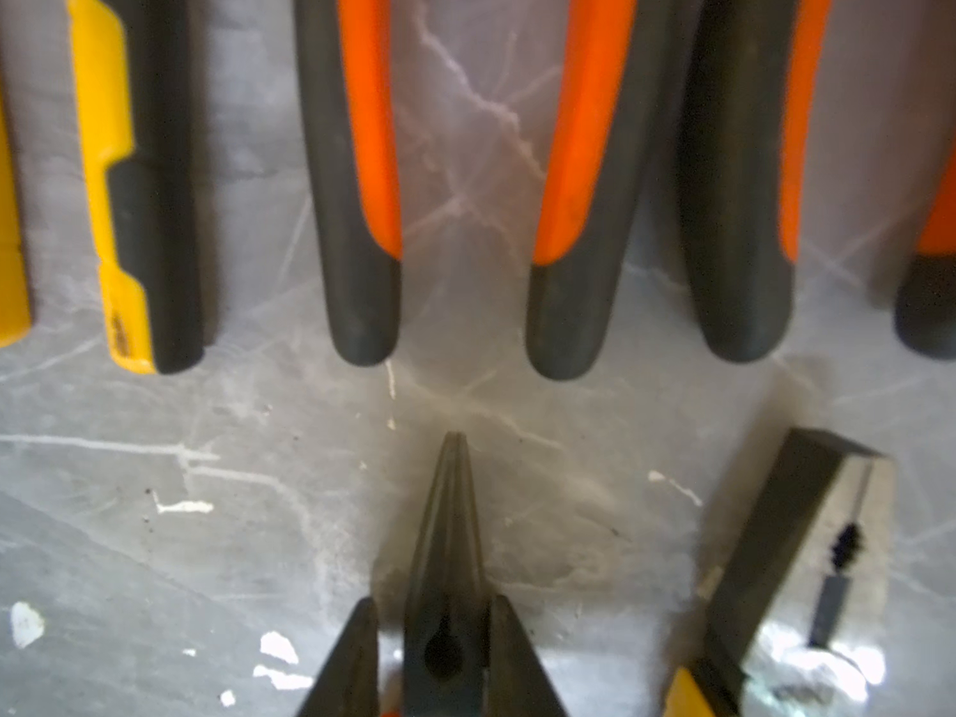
The pliers seen at [761, 28], left of the hand or right of it? Return JSON.
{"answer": "right"}
How far forward until the jaws are level with the pliers seen at [761, 28], in cm? Return JSON.
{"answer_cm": 0.7}
